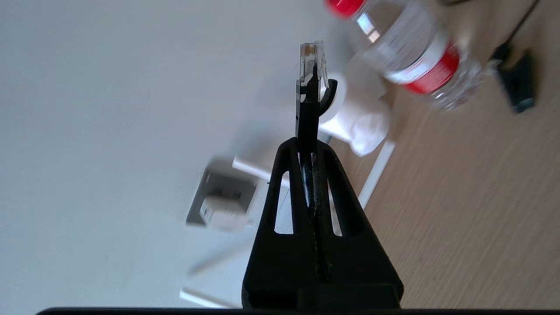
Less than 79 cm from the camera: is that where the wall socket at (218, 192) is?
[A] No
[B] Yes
B
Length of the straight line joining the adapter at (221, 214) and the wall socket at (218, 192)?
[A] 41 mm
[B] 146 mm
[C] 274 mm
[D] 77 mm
A
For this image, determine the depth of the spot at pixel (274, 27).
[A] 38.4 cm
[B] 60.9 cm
A
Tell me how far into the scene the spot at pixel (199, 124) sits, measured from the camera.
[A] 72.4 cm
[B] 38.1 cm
B
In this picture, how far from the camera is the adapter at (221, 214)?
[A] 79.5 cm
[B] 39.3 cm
B
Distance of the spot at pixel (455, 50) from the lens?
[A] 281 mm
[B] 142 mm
A
